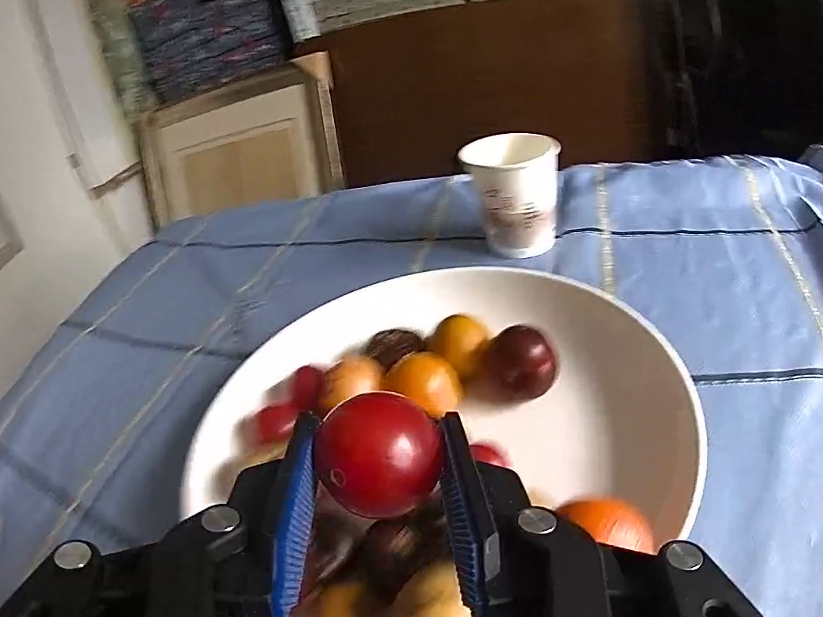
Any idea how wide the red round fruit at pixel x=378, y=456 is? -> The real-world width of the red round fruit at pixel x=378, y=456 is close to 3.0 centimetres.
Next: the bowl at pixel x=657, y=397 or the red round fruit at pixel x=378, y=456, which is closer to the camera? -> For the bowl at pixel x=657, y=397 versus the red round fruit at pixel x=378, y=456, closer to the camera is the red round fruit.
